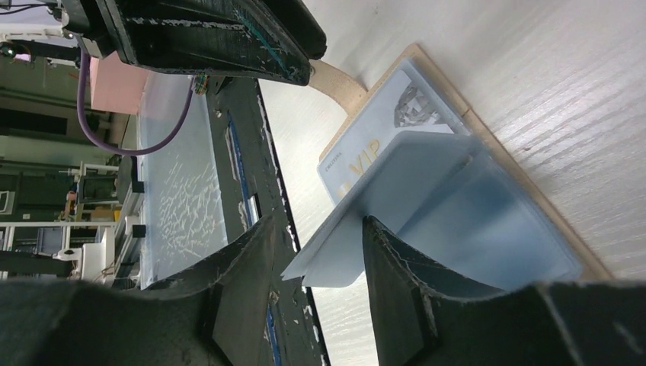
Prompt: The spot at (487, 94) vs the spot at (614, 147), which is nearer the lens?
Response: In the comparison between the spot at (487, 94) and the spot at (614, 147), the closer to the camera is the spot at (614, 147).

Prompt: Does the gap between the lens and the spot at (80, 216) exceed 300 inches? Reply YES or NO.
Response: NO

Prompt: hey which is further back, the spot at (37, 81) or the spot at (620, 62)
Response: When the spot at (37, 81) and the spot at (620, 62) are compared by camera distance, the farther is the spot at (37, 81).

